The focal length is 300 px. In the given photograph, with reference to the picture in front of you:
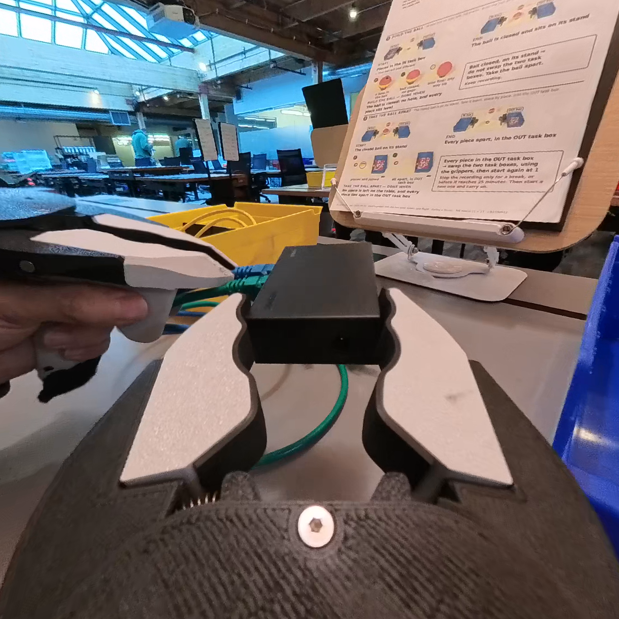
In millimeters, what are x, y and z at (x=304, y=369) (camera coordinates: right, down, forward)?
(-4, 58, 288)

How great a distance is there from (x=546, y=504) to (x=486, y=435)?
0.050 ft

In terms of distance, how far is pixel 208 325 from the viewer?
0.345 feet

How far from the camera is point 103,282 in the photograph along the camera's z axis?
0.162 metres

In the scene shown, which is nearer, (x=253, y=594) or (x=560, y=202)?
(x=253, y=594)

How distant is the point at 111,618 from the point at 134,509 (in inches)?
0.66

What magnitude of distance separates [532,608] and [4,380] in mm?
251

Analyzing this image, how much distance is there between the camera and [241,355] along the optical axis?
0.098 metres

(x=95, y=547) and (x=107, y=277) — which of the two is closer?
(x=95, y=547)

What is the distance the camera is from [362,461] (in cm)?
19.7

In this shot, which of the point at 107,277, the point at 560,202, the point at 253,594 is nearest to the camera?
the point at 253,594

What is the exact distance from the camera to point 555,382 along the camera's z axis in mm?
256

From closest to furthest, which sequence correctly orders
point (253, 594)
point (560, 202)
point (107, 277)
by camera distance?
point (253, 594) < point (107, 277) < point (560, 202)

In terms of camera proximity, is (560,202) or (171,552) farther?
(560,202)

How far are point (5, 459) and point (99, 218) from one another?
0.584ft

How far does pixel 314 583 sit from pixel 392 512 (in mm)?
16

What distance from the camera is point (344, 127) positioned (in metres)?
1.867

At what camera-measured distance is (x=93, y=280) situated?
5.94 inches

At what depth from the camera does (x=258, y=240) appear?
1.388 feet

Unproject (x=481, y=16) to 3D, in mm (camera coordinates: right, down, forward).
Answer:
(221, -375, 389)

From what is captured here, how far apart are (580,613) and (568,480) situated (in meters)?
0.023

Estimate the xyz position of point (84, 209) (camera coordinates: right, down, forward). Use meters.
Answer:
(-0.141, -0.062, 0.195)

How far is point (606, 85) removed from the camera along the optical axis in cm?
30.5
